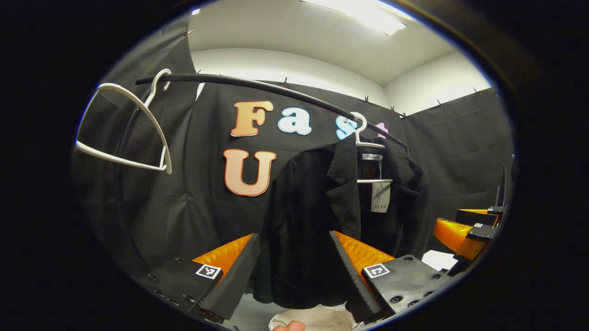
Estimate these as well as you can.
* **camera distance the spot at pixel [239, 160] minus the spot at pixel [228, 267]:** 78 centimeters.
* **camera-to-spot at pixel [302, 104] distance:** 95 centimeters.
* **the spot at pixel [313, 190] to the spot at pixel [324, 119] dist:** 79 centimeters.
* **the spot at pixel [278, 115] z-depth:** 92 centimeters.
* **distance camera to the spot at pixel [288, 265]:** 30 centimeters.
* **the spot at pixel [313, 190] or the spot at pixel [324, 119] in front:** The spot at pixel [313, 190].
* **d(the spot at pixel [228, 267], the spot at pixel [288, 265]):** 30 centimeters.
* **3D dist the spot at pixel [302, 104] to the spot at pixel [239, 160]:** 60 centimeters.
